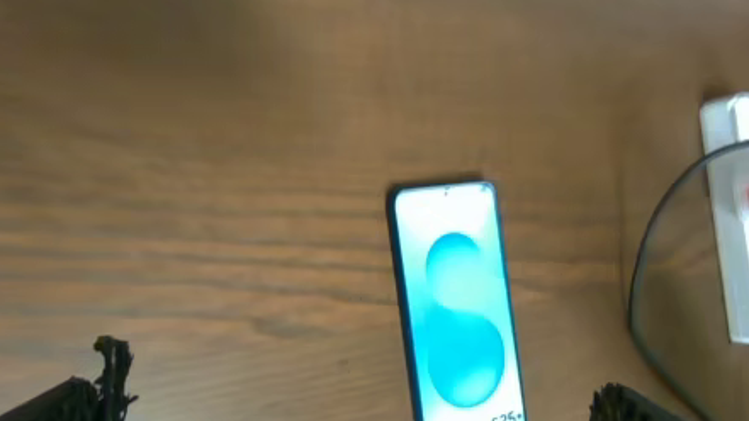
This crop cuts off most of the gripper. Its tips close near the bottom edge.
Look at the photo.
Prompt: i need the depth for the phone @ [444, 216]
(A) 12.4 in (B) 6.9 in
Response: (A)

Prompt: Gripper pointing at the phone with under 2 in of offset from its axis?
(A) Yes (B) No
Response: (B)

